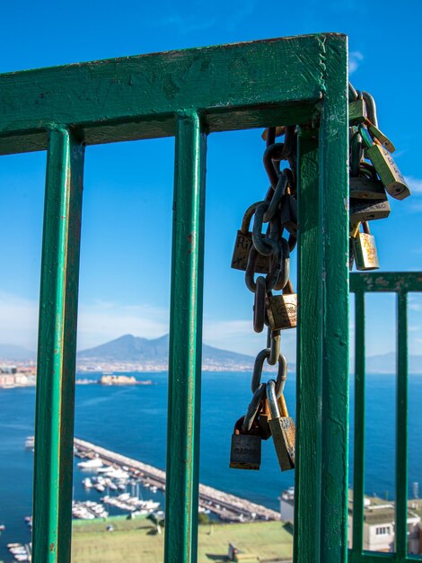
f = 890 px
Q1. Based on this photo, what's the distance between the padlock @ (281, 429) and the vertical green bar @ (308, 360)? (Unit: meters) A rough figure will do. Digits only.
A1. 0.06

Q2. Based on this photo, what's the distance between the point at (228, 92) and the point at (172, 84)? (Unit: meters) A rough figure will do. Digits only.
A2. 0.05

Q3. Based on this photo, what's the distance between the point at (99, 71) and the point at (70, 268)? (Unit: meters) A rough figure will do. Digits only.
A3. 0.16

